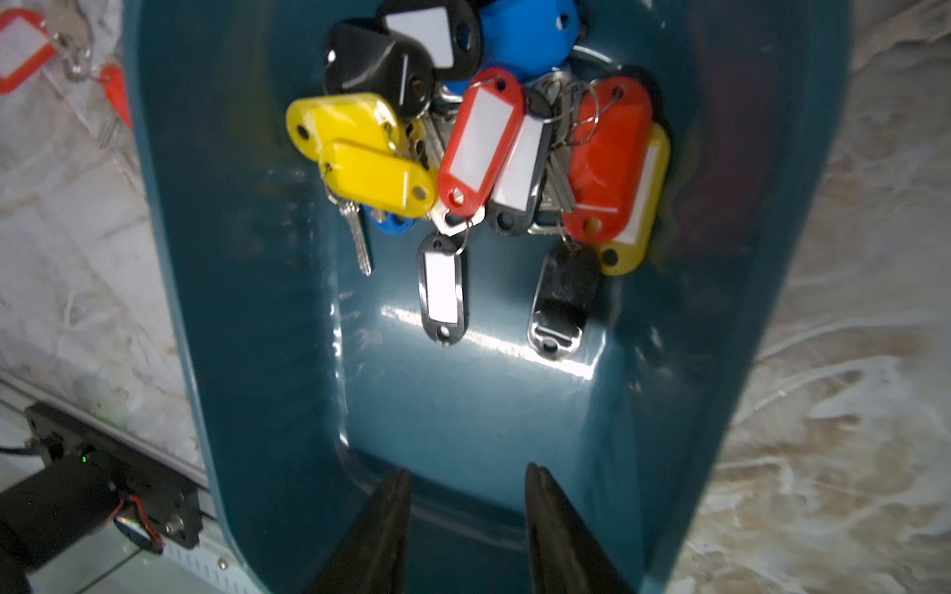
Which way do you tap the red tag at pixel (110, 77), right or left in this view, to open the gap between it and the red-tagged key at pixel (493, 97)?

left

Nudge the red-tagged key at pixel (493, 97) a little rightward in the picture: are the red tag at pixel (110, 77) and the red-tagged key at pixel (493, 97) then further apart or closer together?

further apart

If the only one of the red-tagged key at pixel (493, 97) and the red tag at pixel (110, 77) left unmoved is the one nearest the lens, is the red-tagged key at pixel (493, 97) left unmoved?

yes

